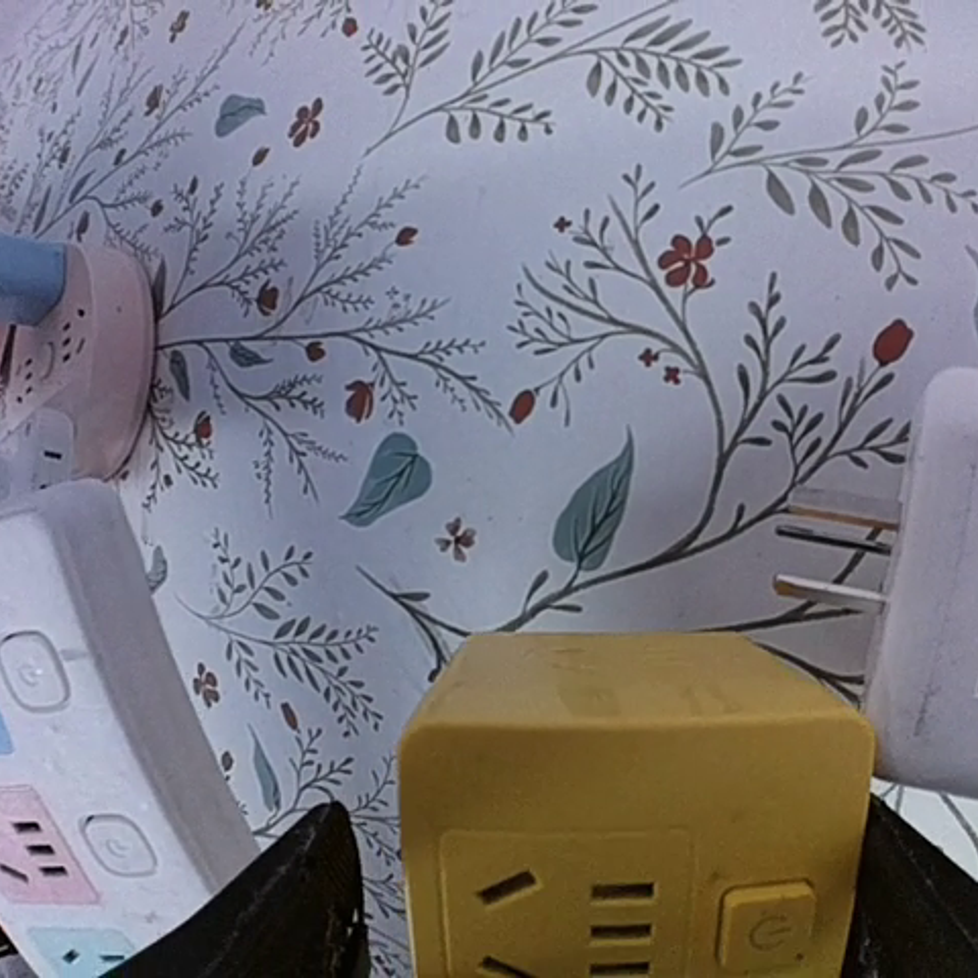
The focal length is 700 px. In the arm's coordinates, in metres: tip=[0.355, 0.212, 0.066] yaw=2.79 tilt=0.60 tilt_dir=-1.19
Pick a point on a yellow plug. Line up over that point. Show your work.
Yellow plug: pixel (632, 805)
Where the gripper would land: (593, 841)
Gap right in the image ≈ 0.012 m
Gap up in the image ≈ 0.015 m
Image right, in the arm's axes = (cos(yaw), sin(yaw)) = (cos(2.79), sin(2.79)) = (-0.939, 0.344)
Image up, in the arm's axes = (-sin(yaw), cos(yaw)) = (-0.344, -0.939)
Move = gap right × image right + gap up × image up = 0.012 × (-0.939, 0.344) + 0.015 × (-0.344, -0.939) = (-0.016, -0.010) m
New position = tip + move = (0.355, 0.212) + (-0.016, -0.010) = (0.339, 0.202) m
Length of the move = √((-0.016)² + (-0.010)²) = 0.019 m
Lined up to begin with (within 0.02 m)? 0.019 < 0.02, so yes
